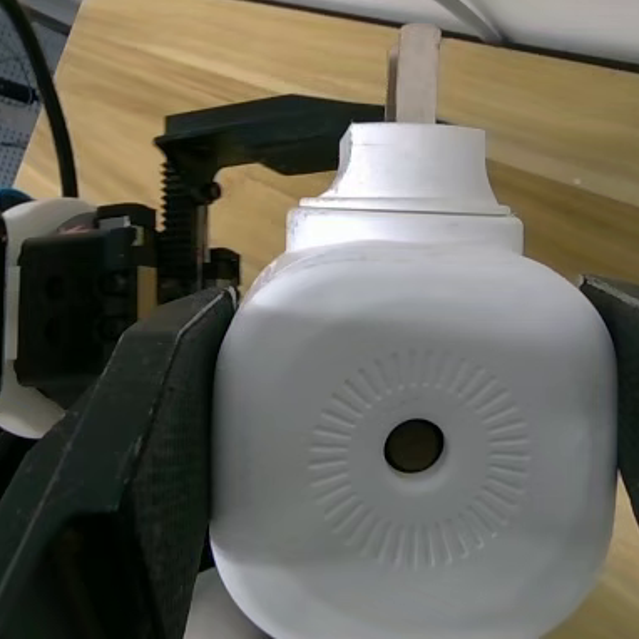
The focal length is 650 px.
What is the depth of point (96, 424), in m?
0.07
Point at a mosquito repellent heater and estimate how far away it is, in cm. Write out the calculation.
Location: (408, 454)
Opposite edges: (218, 372), (614, 372)
Apparent size = 614 - 218 = 396 px
Physical size ≈ 5.3 cm
Depth = focal length * physical size / apparent size = 650 * 5.3 / 396 = 8.7 cm
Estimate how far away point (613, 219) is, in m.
0.27
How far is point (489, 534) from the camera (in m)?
0.09
